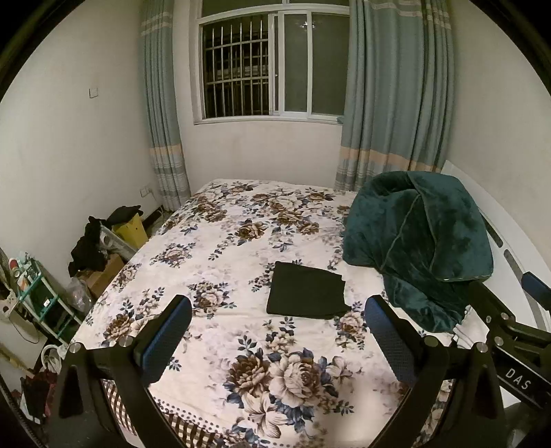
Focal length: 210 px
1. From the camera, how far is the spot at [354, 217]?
101.5 cm
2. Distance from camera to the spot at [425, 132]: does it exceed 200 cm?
Nope
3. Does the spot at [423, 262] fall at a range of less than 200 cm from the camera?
Yep
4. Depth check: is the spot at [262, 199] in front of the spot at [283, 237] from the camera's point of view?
Nope
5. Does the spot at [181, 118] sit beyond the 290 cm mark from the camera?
Nope
